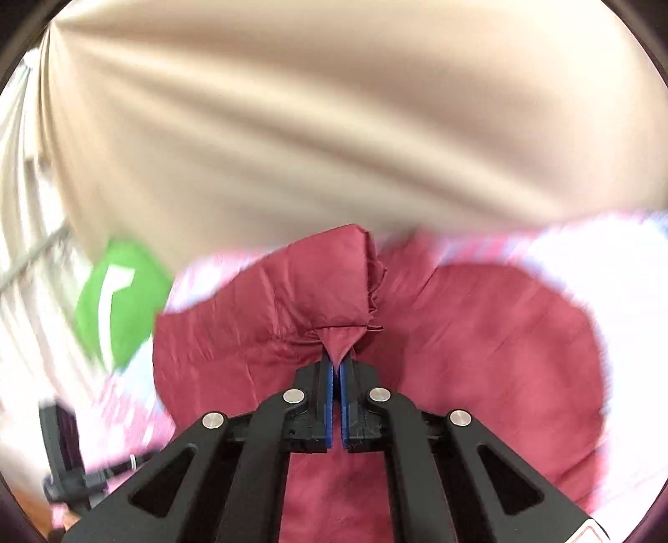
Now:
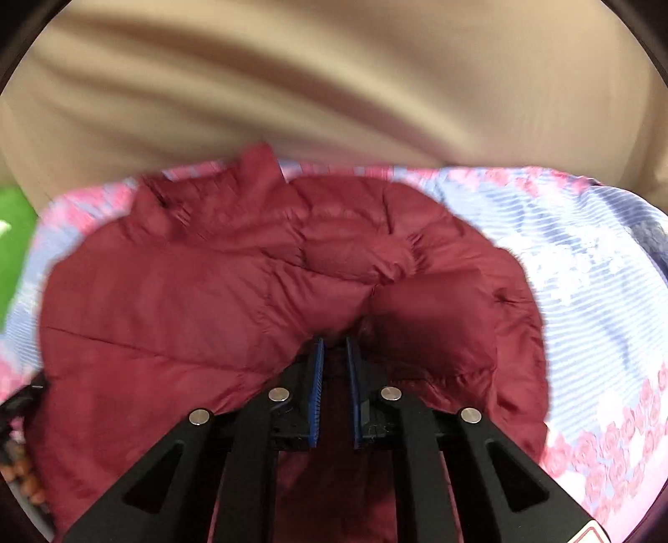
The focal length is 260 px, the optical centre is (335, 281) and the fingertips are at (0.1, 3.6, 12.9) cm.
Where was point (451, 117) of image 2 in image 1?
[533, 187]
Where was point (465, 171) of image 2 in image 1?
[559, 227]
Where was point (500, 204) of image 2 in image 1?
[576, 253]
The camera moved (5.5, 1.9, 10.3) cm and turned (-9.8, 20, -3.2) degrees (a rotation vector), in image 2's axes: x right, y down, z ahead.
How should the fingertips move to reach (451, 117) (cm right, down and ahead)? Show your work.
Same point in image 1: (533, 187)
Lens distortion: too large to triangulate
Depth by eye ≈ 20.4 cm
Right of the camera ≈ 11.7 cm
Down from the camera ≈ -16.7 cm
Offset = (right, down, depth) - fingertips = (11.7, -16.7, 20.4) - (0.1, 3.6, 12.9) = (11.6, -20.3, 7.5) cm
If I closed now, would that point be between the fingertips? no
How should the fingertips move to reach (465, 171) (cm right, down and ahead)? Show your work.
Same point in image 1: (559, 227)
Lens distortion: too large to triangulate
Depth by eye ≈ 25.8 cm
Right of the camera ≈ 15.3 cm
Down from the camera ≈ -13.1 cm
Offset = (right, down, depth) - fingertips = (15.3, -13.1, 25.8) - (0.1, 3.6, 12.9) = (15.2, -16.7, 12.9) cm
If I closed now, would that point be between the fingertips? no
